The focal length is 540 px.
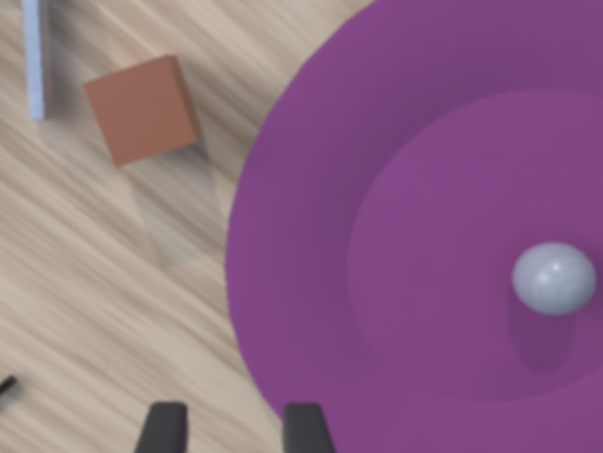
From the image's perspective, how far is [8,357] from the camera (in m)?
0.24

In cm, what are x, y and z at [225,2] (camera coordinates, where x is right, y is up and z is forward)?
(-2.9, 8.4, 20.6)

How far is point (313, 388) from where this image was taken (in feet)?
0.81

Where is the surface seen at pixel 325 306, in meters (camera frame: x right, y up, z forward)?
(0.010, -0.035, 0.239)

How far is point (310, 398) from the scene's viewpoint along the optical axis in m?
0.25

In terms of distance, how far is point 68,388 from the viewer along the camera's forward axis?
24.7cm

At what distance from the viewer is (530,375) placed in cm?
26.3

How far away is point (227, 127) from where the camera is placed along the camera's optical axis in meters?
0.22

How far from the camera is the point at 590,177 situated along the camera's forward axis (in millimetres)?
237

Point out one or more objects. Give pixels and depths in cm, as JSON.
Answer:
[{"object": "plate", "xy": [481, 173], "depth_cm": 23.2}, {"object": "ball", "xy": [554, 279], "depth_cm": 22.0}, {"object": "cube", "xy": [144, 110], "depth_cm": 18.5}, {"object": "hex key", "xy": [33, 16], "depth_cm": 19.2}]

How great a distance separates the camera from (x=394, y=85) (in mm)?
211

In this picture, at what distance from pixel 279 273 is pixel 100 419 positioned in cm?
11.8
